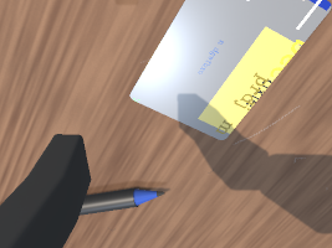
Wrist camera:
Between the point at (x=213, y=195) and the card near (x=228, y=41), the one that lies farther from the camera is the point at (x=213, y=195).
Of the point at (x=200, y=20) and the point at (x=16, y=175), nearest the camera position is the point at (x=200, y=20).
Measured in 3D, the distance from the point at (x=19, y=88) to the card near (x=228, y=41) is 10.2 cm.
The point at (x=82, y=103) is at a depth of 20.2 cm.
